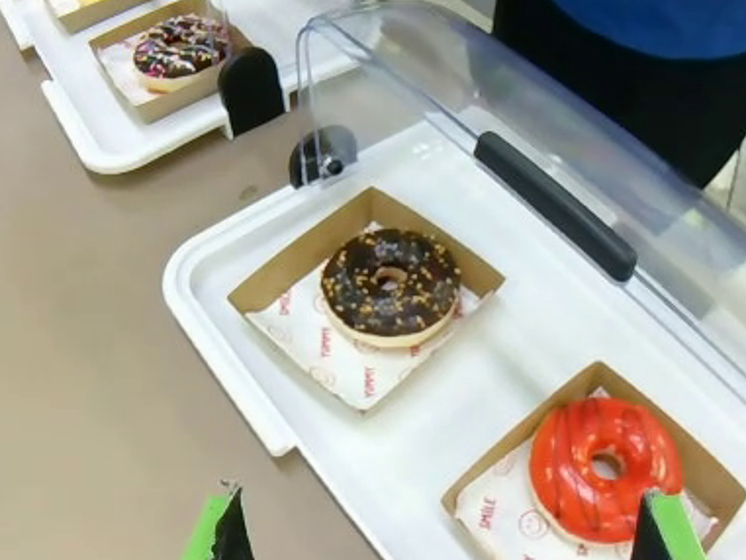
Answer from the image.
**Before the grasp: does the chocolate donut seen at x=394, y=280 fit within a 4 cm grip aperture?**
no

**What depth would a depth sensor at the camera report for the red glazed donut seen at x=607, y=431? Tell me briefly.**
I'd estimate 41 cm.

